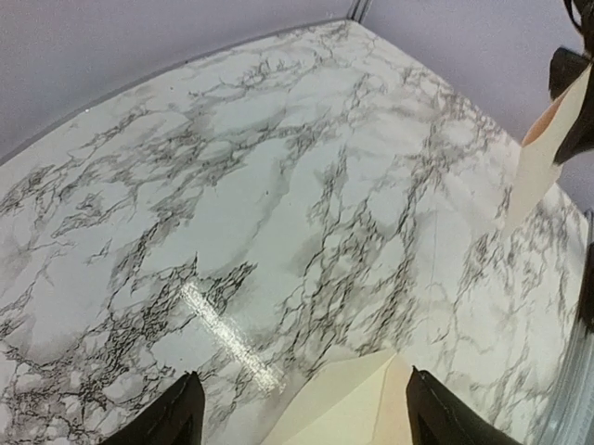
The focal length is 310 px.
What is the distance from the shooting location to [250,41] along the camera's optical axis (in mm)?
479

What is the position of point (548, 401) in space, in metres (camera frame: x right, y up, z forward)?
(0.315, -0.222, 0.273)

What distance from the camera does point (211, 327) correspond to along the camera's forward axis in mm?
254

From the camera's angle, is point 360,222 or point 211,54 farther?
point 211,54

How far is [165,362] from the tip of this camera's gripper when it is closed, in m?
0.190

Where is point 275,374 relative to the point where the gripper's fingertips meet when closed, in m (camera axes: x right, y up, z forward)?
(-0.024, -0.070, 0.153)

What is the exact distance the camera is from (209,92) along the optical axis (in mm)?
394

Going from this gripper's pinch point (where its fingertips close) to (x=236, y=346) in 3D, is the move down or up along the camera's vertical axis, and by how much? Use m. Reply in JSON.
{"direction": "down", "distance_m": 0.047}

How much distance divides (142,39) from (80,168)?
208 mm

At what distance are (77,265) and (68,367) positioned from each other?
0.098 metres

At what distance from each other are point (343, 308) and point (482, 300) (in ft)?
0.582

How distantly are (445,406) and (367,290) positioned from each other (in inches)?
9.28

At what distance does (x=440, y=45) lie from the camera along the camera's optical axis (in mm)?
567

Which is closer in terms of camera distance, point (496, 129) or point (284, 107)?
point (284, 107)

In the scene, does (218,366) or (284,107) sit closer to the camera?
(218,366)

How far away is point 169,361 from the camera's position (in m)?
0.232

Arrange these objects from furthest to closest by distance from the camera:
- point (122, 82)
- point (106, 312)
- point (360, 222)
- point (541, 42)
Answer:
point (541, 42) > point (122, 82) > point (360, 222) > point (106, 312)

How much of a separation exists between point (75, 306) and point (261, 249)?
7.47 inches

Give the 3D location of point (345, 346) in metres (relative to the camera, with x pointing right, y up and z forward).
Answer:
(0.039, -0.107, 0.270)

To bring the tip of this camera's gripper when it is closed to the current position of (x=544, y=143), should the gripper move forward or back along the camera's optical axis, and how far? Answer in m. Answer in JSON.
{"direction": "forward", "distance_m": 0.057}

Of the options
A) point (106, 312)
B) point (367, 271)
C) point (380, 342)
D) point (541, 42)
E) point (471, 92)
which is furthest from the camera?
point (471, 92)

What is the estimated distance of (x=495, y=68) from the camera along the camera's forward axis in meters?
0.509

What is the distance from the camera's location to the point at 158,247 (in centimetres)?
27.7

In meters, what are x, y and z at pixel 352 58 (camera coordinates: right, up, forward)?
(0.090, 0.312, 0.513)

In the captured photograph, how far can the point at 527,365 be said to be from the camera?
292mm

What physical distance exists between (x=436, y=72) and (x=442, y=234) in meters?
0.459

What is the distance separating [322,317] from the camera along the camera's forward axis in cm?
27.9
